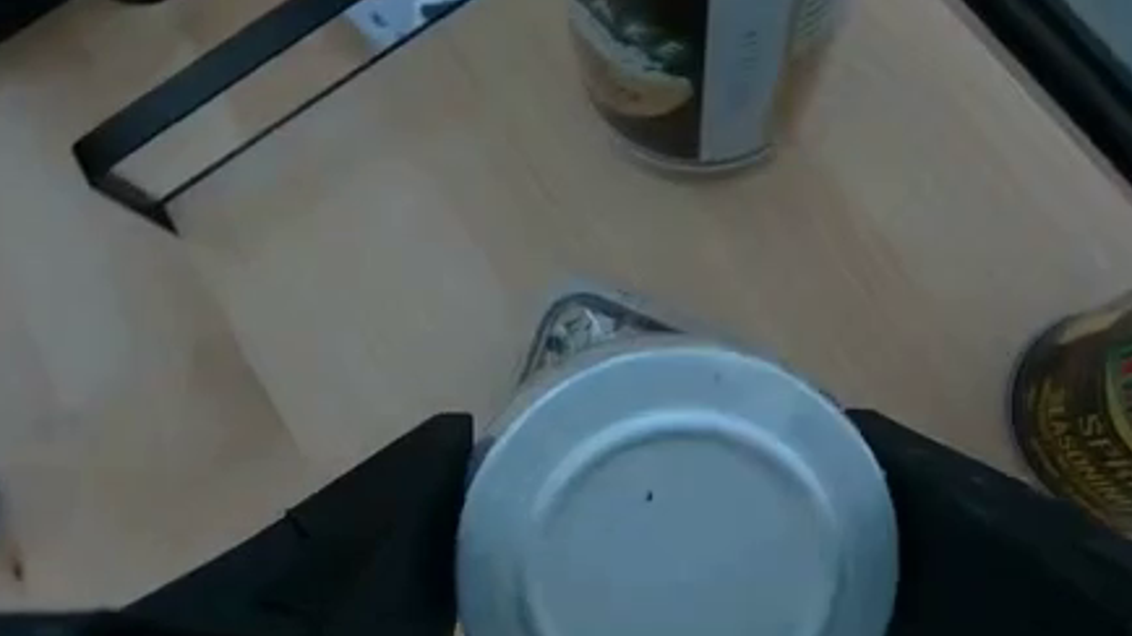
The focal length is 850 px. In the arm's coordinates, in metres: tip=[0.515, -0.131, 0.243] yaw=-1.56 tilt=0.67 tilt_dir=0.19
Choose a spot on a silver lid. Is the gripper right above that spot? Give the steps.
Silver lid: pixel (676, 514)
Where the gripper would land: (657, 445)
Error right in the picture ≈ 0.003 m
Error up in the picture ≈ -0.010 m
Picture right, in the arm's axes = (cos(yaw), sin(yaw)) = (cos(-1.56), sin(-1.56)) = (0.011, -1.000)
Picture up, in the arm's axes = (-sin(yaw), cos(yaw)) = (1.000, 0.011)
Move = error right · picture right + error up · picture up = 0.003 · (0.011, -1.000) + (-0.010) · (1.000, 0.011) = (-0.010, -0.003) m
Goal = tip + move = (0.515, -0.131) + (-0.010, -0.003) = (0.505, -0.134) m
Length of the move = √((-0.010)² + (-0.003)²) = 0.010 m
Lined up (within 0.02 m)? 0.010 < 0.02, so yes
